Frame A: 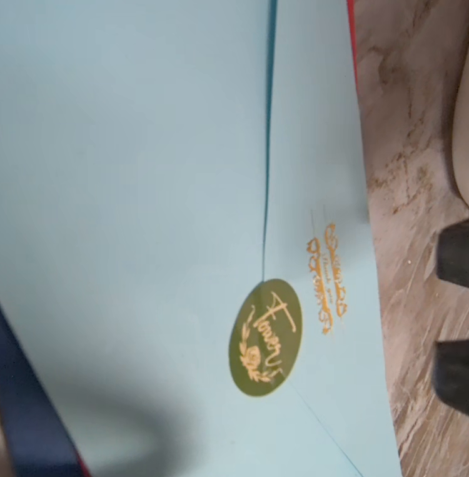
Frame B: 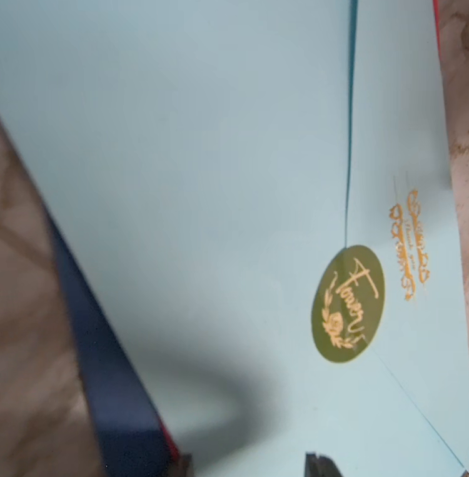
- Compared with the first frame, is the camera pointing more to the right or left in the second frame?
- Left.
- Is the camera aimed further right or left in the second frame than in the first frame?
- Left.
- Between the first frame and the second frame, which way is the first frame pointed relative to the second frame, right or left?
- Right.
